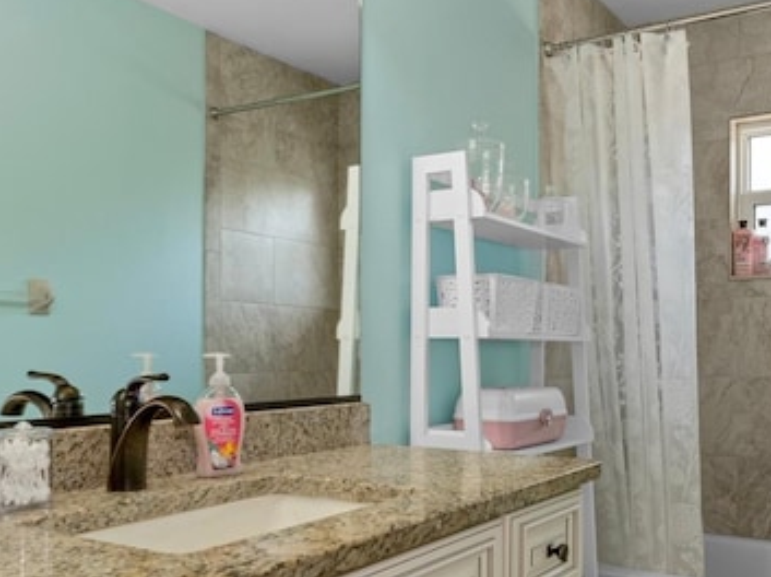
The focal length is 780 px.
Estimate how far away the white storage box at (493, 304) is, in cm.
195.2
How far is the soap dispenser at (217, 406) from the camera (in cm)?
131.7
